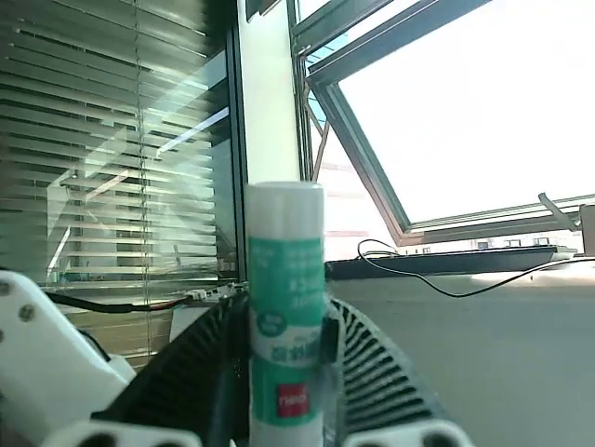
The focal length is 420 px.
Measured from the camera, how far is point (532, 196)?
2.768 ft

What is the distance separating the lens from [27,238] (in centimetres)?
60.0

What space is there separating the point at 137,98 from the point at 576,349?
0.73 meters

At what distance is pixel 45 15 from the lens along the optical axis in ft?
2.14

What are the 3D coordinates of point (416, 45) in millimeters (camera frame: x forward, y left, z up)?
(838, -214, 356)

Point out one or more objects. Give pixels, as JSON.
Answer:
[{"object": "tilted window", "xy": [465, 112]}]

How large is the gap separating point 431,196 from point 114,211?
0.69 meters

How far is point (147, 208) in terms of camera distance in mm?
717

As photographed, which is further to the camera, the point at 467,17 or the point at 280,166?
the point at 280,166

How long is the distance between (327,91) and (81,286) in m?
0.66

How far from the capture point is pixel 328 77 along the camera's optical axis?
0.96 metres

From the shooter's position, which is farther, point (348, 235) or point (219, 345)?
point (348, 235)

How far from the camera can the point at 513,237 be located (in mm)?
884

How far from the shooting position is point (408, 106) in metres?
0.92

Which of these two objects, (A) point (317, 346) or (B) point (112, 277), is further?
(B) point (112, 277)

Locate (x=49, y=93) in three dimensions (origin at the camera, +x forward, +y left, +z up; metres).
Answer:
(0.649, 0.400, 0.201)

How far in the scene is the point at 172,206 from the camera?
0.75 meters

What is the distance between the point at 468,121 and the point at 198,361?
2.830 feet
